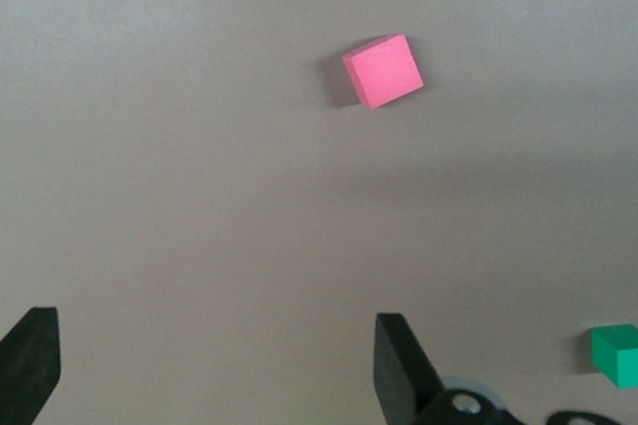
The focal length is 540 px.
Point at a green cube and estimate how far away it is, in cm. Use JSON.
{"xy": [628, 357], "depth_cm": 61.6}
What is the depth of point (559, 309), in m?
0.660
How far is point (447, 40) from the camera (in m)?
0.605
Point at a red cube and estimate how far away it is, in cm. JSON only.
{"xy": [384, 71], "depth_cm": 55.4}
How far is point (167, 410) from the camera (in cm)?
69.9
